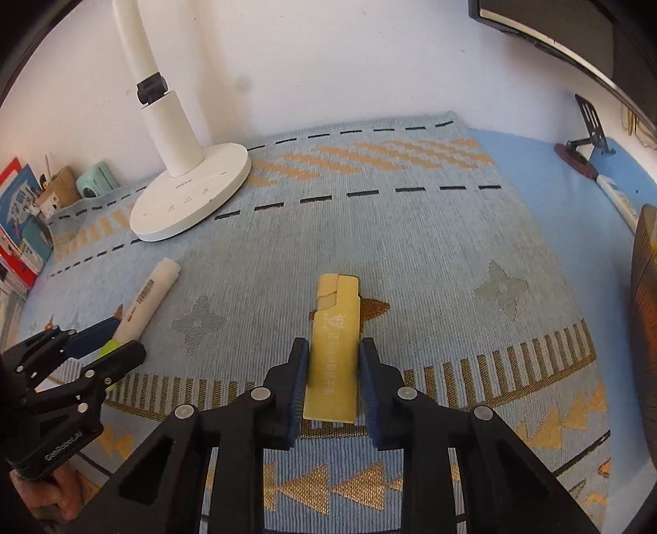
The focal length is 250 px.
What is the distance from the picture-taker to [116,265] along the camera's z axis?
197 mm

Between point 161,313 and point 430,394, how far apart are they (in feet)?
0.612

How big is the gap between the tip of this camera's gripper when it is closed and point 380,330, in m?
0.026

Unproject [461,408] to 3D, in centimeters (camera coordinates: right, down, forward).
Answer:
(6.4, 6.4, 10.4)

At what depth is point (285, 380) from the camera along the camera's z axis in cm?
8.4

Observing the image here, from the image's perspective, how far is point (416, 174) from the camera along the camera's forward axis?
20.6 centimetres

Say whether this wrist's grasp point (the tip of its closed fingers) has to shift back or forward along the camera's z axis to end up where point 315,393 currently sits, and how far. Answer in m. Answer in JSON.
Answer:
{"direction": "back", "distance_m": 0.028}

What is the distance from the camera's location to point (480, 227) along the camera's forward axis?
0.165m

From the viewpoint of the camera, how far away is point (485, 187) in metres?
0.190

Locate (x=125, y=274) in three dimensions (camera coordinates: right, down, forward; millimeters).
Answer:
(-207, -7, 188)

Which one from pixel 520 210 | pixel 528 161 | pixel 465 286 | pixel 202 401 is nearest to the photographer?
pixel 202 401

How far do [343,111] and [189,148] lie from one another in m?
0.191

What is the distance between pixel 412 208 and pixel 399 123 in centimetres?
16.6

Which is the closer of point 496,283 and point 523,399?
point 523,399

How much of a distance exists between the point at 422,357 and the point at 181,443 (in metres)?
0.115

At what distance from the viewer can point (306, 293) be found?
0.500 ft

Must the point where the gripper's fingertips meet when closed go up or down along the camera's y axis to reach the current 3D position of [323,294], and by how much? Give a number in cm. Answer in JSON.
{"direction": "up", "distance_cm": 2.9}

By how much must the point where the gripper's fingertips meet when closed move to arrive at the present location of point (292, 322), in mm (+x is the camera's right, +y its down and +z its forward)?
(-25, -13, 14)

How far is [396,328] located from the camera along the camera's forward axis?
133mm

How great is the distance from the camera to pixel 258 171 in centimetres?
24.0

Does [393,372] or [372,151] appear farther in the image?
[372,151]

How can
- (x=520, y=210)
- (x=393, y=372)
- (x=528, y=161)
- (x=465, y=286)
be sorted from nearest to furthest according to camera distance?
1. (x=393, y=372)
2. (x=465, y=286)
3. (x=520, y=210)
4. (x=528, y=161)

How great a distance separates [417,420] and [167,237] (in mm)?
236

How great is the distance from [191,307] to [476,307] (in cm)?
18.5

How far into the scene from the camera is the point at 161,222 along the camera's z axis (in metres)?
0.193

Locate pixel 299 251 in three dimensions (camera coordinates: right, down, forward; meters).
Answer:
(-0.024, -0.021, 0.172)

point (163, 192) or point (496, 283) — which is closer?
point (496, 283)
